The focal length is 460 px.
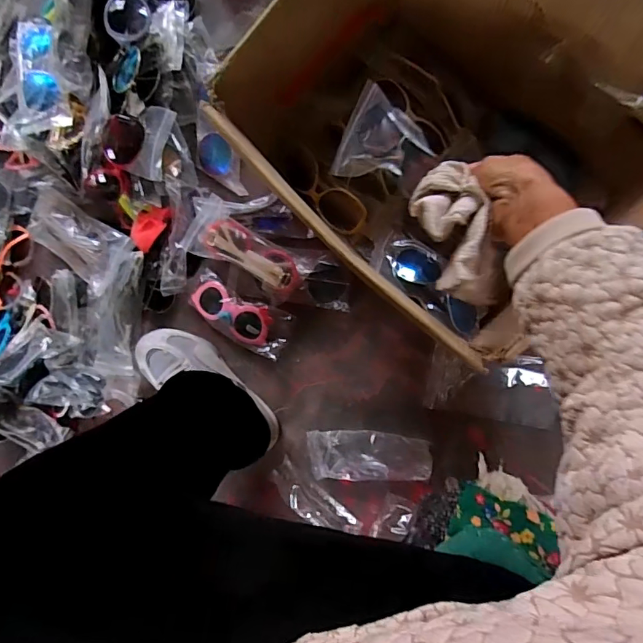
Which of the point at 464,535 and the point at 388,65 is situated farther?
the point at 388,65

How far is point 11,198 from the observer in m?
0.740

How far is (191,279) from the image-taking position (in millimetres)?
700

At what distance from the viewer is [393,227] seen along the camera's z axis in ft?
1.995

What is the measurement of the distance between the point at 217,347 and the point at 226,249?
6.02 inches

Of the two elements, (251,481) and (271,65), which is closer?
(271,65)

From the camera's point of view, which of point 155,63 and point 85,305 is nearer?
point 155,63

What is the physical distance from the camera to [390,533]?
0.666 m

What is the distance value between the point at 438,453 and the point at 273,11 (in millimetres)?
564

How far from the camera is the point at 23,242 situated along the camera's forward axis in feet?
2.447

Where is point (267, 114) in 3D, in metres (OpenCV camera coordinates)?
(-0.063, -0.242, 0.536)

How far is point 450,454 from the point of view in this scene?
63.8 cm

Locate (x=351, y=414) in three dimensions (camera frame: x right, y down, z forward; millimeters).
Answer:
(44, 137, 681)

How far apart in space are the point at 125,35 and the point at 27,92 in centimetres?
16.5

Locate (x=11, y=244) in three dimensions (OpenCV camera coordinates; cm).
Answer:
(-49.8, -12.4, 73.8)

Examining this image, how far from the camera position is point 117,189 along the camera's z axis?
70.2cm

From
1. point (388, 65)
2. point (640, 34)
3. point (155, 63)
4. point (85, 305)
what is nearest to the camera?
point (640, 34)

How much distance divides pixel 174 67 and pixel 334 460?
607 mm

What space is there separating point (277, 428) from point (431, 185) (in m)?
0.417

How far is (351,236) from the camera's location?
615 millimetres

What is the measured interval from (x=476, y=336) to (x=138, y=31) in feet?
2.078

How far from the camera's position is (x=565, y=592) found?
6.87 inches

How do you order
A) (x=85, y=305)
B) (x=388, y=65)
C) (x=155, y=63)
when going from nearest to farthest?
(x=388, y=65) < (x=155, y=63) < (x=85, y=305)
